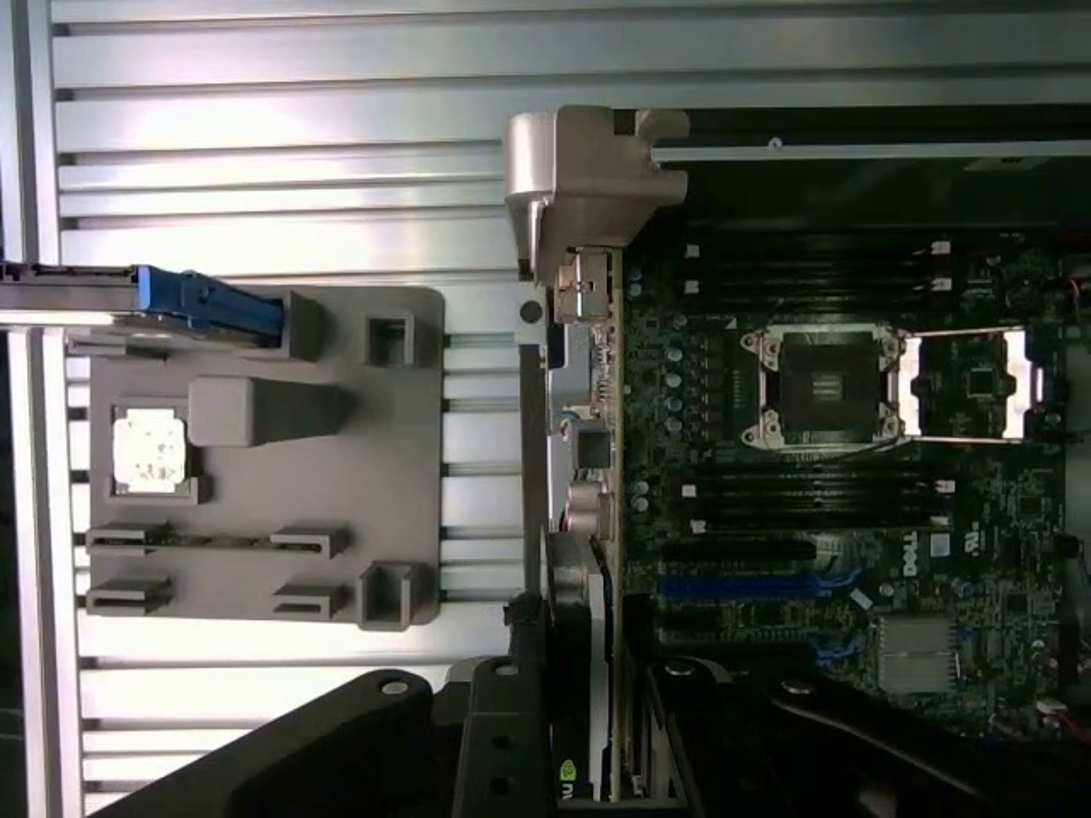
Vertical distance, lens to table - 413 mm
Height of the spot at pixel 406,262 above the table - 0 mm
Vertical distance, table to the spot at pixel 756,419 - 17 mm
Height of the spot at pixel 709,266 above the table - 21 mm
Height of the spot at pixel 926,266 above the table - 21 mm
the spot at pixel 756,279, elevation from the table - 17 mm
